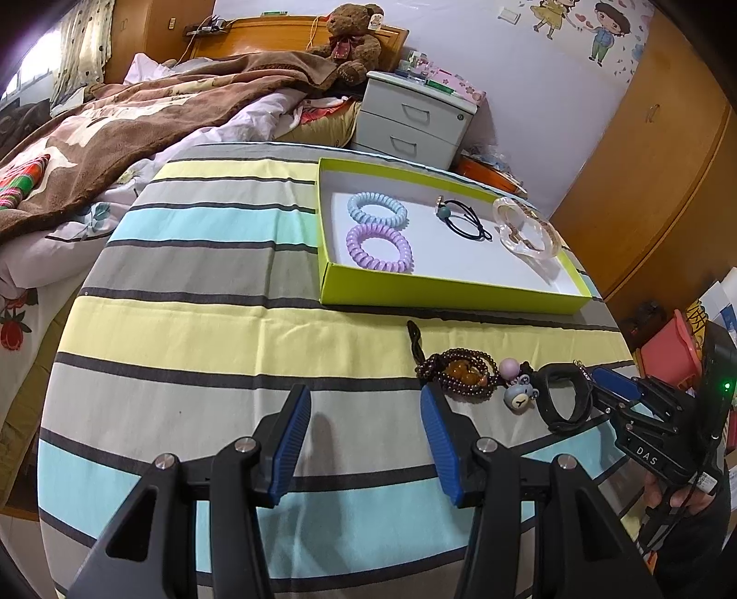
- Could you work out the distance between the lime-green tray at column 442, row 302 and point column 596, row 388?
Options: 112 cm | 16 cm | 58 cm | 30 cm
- 16 cm
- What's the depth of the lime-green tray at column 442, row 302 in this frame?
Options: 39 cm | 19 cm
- 19 cm
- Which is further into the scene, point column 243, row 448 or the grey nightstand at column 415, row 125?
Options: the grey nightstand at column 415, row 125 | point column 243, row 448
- the grey nightstand at column 415, row 125
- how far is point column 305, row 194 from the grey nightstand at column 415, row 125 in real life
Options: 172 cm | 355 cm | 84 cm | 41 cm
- 84 cm
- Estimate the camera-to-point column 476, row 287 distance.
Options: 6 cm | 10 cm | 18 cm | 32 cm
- 18 cm
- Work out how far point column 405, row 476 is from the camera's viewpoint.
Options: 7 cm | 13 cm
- 13 cm
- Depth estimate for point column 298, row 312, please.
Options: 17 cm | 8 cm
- 17 cm
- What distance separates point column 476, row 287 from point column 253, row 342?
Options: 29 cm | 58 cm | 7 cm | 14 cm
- 14 cm
